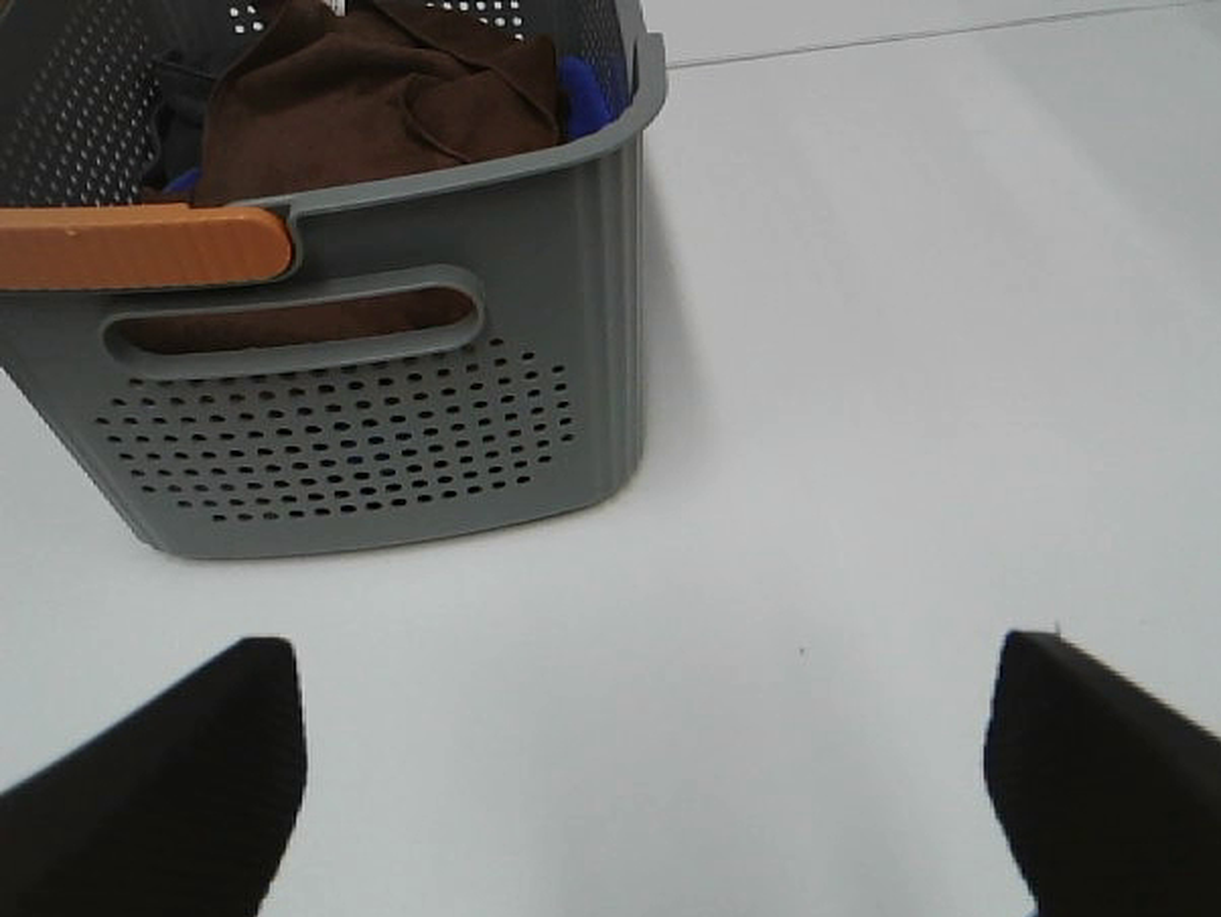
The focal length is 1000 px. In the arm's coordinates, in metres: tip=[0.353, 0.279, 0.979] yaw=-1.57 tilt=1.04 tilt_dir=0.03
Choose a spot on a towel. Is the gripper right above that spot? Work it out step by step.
Towel: pixel (388, 100)
Going straight down, the gripper lands: below the image
Offset right in the image ≈ -0.130 m
Offset up in the image ≈ 0.394 m
Image right, in the arm's axes = (cos(yaw), sin(yaw)) = (cos(-1.57), sin(-1.57)) = (0.001, -1.000)
Image up, in the arm's axes = (-sin(yaw), cos(yaw)) = (1.000, 0.001)
Move = offset right · image right + offset up · image up = -0.130 · (0.001, -1.000) + 0.394 · (1.000, 0.001) = (0.394, 0.130) m
Goal = tip + move = (0.353, 0.279) + (0.394, 0.130) = (0.747, 0.409) m
Distance to move = √(0.394² + 0.130²) = 0.415 m
Lined up (within 0.02 m)? 0.415 ≥ 0.02, so no
